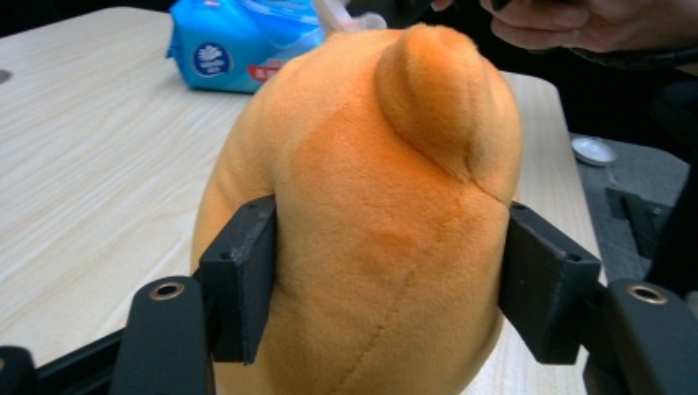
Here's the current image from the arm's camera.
Question: What's the straight distance from the point at <377, 81> over to the point at <208, 50> (cm)?
Answer: roughly 27.2 centimetres

Question: How far apart are the point at <218, 30> and the point at <147, 101> in real space, point to point (cm)?
Answer: The distance is about 8.8 centimetres.

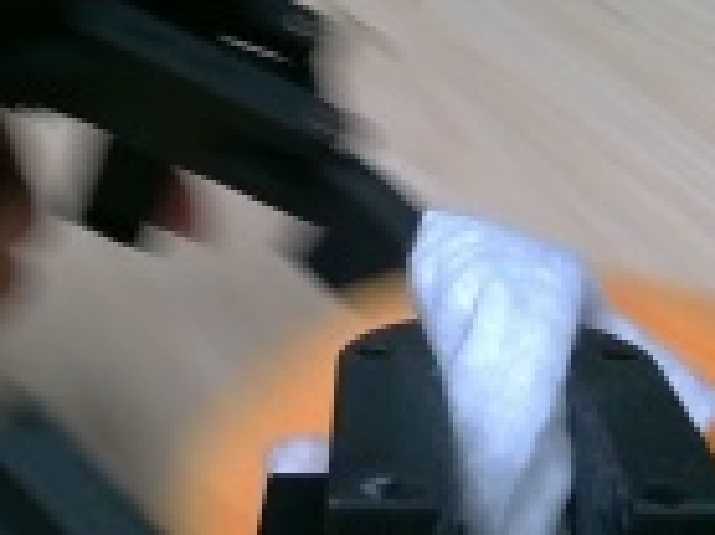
Question: What's the straight distance from the point at <702, 527> over to the point at <270, 326> (cm)?
Answer: roughly 22.9 centimetres

Question: How far apart are the point at <696, 126> and the point at <573, 336> in real space, point to point (cm)?
Answer: The distance is about 26.1 centimetres.

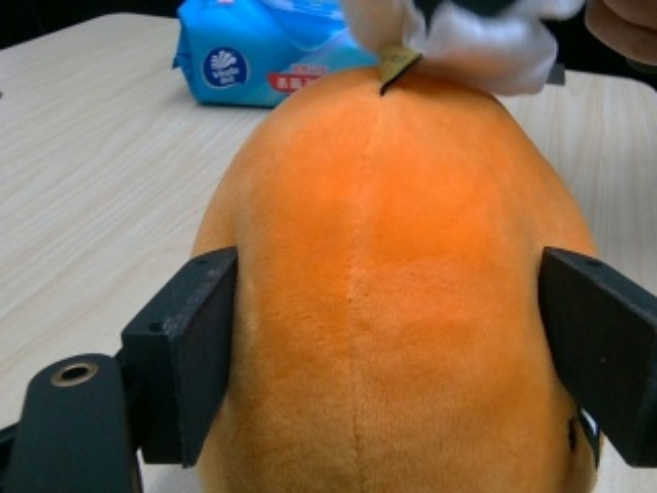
Question: What's the straight distance from the point at <343, 409> over to the point at <399, 54> (cm)?
Answer: roughly 6.7 centimetres

Question: How far apart are the point at <313, 358> and the point at <540, 329> in real space, point to point (cm)?
Answer: The distance is about 4.5 centimetres.

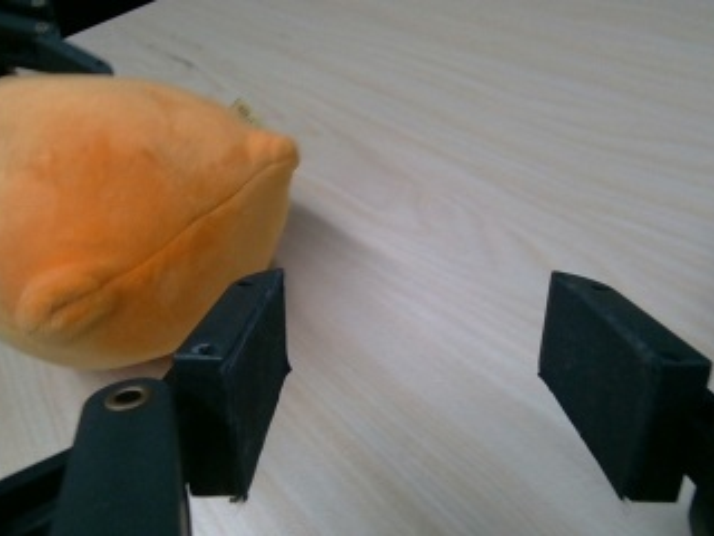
Question: What's the straight distance from the point at <306, 150> over to the point at <349, 307> (cm)?
Answer: roughly 12.8 centimetres

Question: How far apart are the point at <619, 429> and the point at <409, 146> in real space, point to point (cm)?
Answer: The distance is about 23.6 centimetres.

